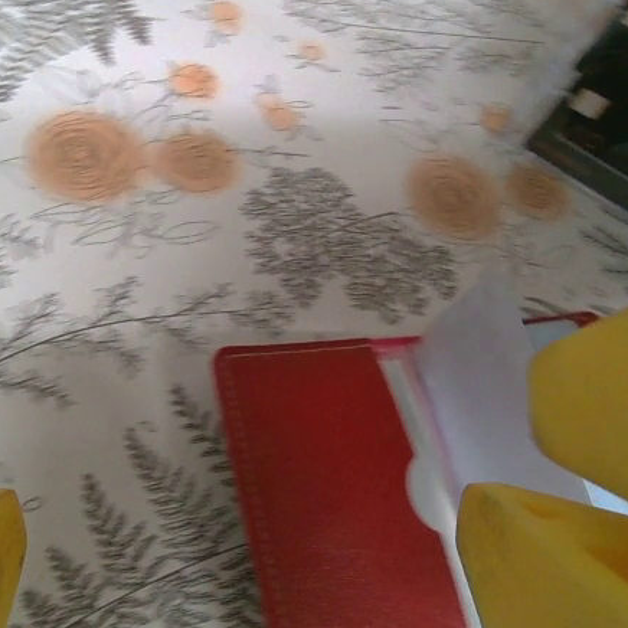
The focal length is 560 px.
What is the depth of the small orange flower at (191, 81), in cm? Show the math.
Physical size ≈ 2.0 cm
Edge pixels: (169, 81), (218, 81)
Apparent size = 218 − 169 = 49 px
Distance from the camera = focal length × physical size ÷ apparent size = 560 × 2.0 ÷ 49 = 22.9 cm
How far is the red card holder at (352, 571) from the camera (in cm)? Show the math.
Physical size ≈ 4.9 cm
Edge pixels: (246, 522), (405, 486)
Apparent size = √((405 − 246)² + (522 − 486)²) = 163 px
Distance from the camera = focal length × physical size ÷ apparent size = 560 × 4.9 ÷ 163 = 16.8 cm
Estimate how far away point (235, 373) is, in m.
0.175
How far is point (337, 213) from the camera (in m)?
0.216
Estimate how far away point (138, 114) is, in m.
0.217
